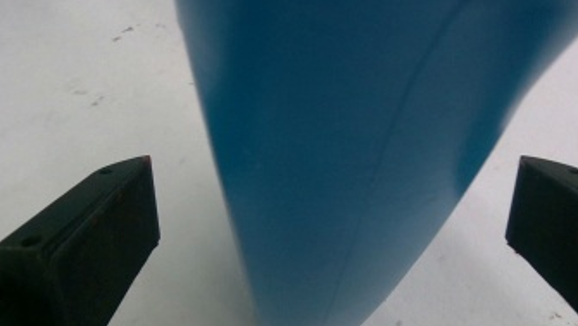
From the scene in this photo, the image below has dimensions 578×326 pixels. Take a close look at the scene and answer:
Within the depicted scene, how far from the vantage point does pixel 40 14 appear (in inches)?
9.62

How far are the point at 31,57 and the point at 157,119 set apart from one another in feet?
0.312

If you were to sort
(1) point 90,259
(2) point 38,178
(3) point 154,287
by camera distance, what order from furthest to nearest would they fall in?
(2) point 38,178 > (3) point 154,287 > (1) point 90,259

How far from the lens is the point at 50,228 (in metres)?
0.064

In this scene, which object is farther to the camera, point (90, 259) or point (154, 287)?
point (154, 287)

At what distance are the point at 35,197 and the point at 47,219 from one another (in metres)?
0.133

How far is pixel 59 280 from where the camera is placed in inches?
2.37

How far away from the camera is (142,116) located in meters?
0.203

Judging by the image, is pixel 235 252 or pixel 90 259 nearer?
pixel 90 259

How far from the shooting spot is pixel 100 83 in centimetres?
21.5

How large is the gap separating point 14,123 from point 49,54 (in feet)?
0.171

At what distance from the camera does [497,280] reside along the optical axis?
0.162m

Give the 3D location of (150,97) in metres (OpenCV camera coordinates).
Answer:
(-0.077, -0.037, 0.210)

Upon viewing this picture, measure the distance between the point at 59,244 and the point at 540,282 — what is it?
7.17 inches

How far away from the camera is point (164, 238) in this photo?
16.9cm

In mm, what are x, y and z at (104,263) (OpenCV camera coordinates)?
(-35, 19, 72)

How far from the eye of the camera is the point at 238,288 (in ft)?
0.520

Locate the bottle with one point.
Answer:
(361, 131)
